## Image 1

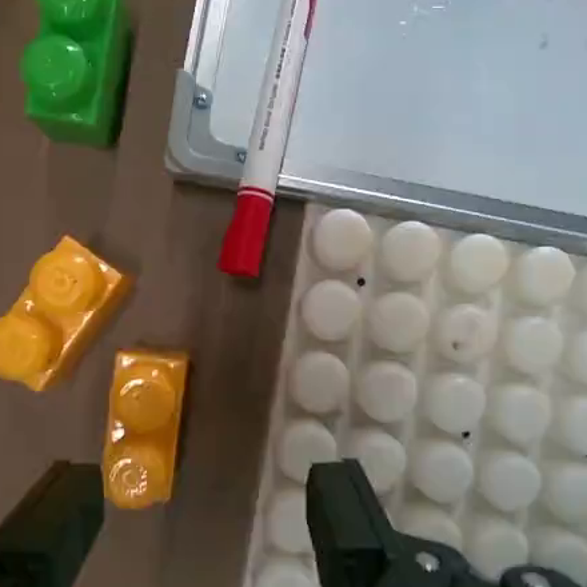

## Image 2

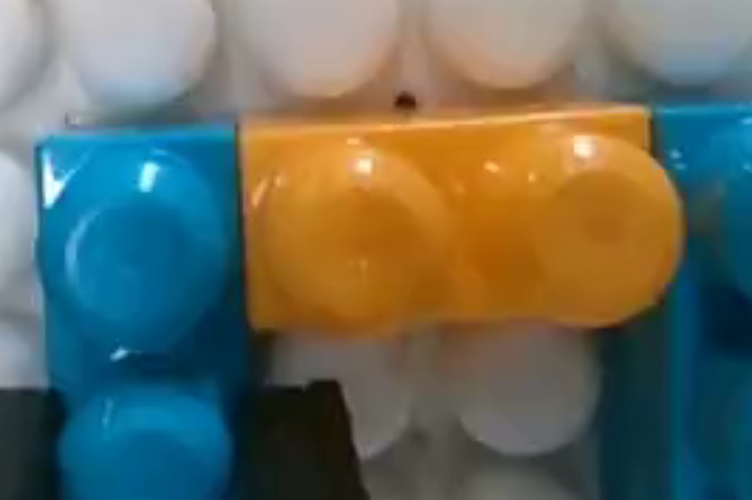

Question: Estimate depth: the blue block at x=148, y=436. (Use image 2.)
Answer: Somewhere near 13.0 centimeters.

